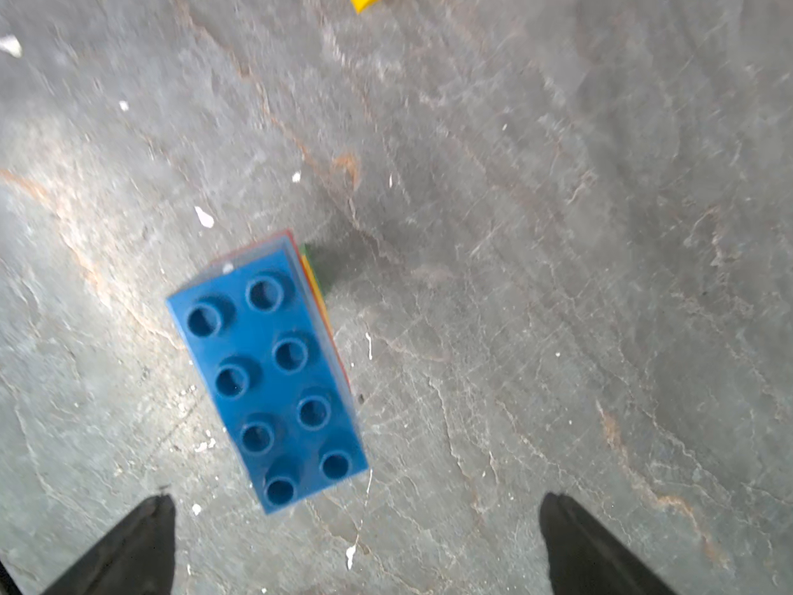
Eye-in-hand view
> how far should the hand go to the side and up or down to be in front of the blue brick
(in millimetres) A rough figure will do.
29 mm to the left, 31 mm up.
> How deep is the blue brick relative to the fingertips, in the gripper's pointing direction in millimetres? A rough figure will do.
30 mm.
